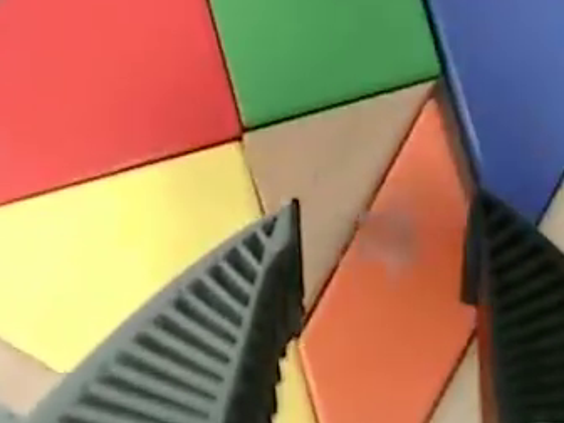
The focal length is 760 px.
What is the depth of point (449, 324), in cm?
12.7
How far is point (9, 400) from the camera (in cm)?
12.9
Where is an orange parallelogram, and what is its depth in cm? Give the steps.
Location: (386, 333)
Edge pixels: (327, 282), (464, 354)
Span in the image = √((464 - 327)² + (354 - 282)²) = 155 px
Actual span ≈ 2.6 cm
Depth = focal length × actual span / span in the image = 760 × 2.6 / 155 = 12.7 cm
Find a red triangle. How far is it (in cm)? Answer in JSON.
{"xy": [84, 47], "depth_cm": 13.2}
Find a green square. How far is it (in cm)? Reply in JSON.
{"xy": [311, 4], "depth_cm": 13.2}
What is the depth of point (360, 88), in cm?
13.1
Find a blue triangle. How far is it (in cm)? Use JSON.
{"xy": [521, 64], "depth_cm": 13.2}
